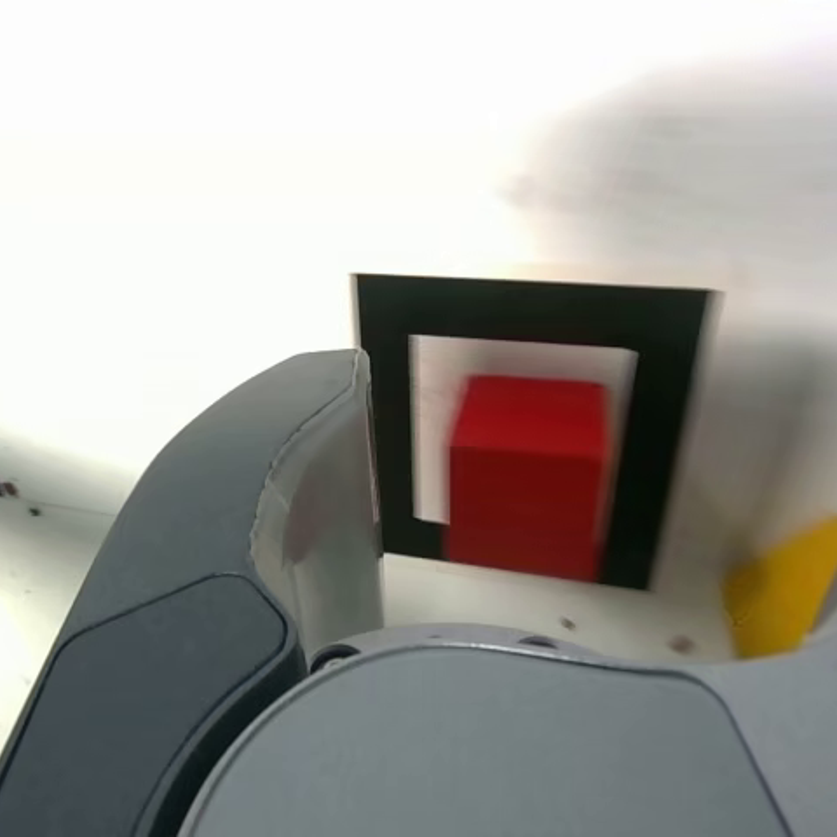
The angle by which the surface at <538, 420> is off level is 89°.
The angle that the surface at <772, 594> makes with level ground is 82°.
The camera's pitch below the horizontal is 57°.
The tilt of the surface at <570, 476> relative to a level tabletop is 3°.
